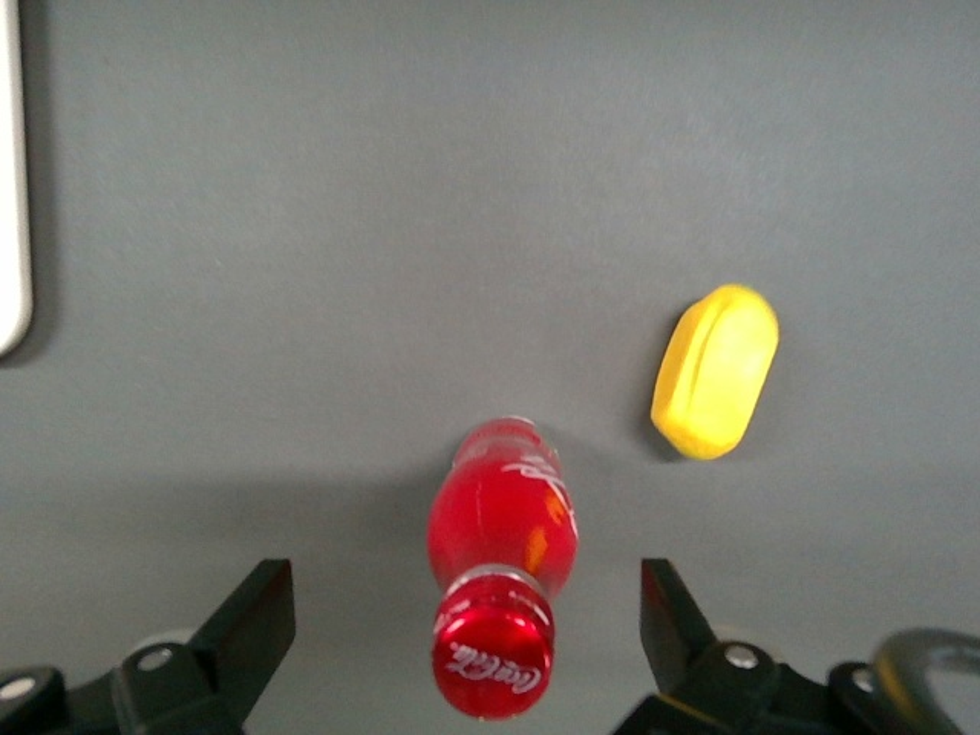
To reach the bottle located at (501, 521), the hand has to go right.
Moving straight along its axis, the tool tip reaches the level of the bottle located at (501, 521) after 2 cm.
